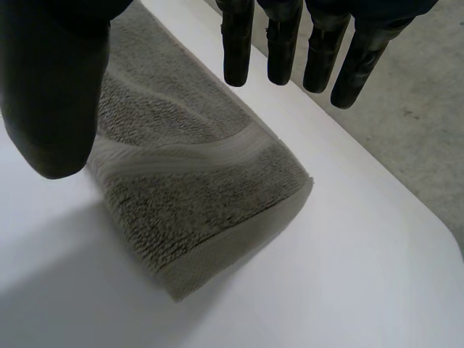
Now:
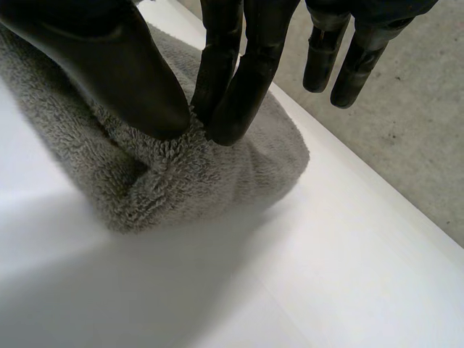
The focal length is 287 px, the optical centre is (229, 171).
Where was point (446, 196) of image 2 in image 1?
[367, 114]
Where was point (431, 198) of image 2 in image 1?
[354, 117]
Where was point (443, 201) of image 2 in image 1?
[364, 120]
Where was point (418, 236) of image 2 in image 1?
[334, 149]
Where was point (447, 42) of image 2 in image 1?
out of view
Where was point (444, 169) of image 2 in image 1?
[366, 89]
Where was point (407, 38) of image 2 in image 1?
out of view
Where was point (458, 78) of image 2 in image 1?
out of view
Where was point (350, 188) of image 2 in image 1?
[272, 107]
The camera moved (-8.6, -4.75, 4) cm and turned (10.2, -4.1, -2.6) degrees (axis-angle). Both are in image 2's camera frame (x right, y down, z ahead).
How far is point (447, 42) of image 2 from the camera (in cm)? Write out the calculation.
Same point in image 1: out of view, so can't triangulate
Depth by eye ≈ 52.6 cm
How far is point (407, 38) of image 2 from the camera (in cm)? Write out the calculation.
Same point in image 1: out of view, so can't triangulate
Depth by eye ≈ 55.9 cm
